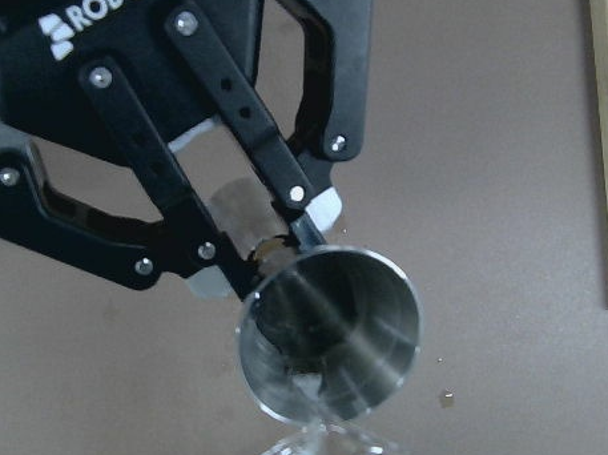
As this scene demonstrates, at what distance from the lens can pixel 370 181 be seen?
0.41 m

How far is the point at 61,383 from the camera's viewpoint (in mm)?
378

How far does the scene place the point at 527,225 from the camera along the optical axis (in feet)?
1.44

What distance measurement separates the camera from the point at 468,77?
42.4 cm

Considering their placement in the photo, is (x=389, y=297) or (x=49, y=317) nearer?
(x=389, y=297)

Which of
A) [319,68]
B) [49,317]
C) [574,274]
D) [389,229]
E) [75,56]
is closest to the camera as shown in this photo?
[75,56]

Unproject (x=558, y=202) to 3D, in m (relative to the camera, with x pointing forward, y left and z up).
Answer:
(0.442, -0.178, 0.017)

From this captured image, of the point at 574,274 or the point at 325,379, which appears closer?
the point at 325,379

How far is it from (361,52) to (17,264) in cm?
28.4

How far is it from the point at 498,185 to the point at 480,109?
5.3 centimetres

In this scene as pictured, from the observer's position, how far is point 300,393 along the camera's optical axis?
0.545ft

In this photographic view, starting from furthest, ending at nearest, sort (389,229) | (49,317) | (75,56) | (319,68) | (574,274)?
(574,274) > (389,229) > (49,317) > (319,68) > (75,56)

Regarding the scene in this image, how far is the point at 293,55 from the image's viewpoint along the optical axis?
0.40 metres

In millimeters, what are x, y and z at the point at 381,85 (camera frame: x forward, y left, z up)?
(413, -50, 93)

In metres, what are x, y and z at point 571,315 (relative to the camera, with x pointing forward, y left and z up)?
(0.448, -0.192, -0.064)

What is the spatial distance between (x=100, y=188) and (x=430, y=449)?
0.938ft

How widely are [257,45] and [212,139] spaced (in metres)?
0.23

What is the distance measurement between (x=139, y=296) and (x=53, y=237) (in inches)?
8.84

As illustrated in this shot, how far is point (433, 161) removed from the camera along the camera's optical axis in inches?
16.61

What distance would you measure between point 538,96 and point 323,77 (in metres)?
0.31

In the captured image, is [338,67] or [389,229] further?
[389,229]

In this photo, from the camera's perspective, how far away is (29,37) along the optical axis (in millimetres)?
151

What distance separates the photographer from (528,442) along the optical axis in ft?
1.46
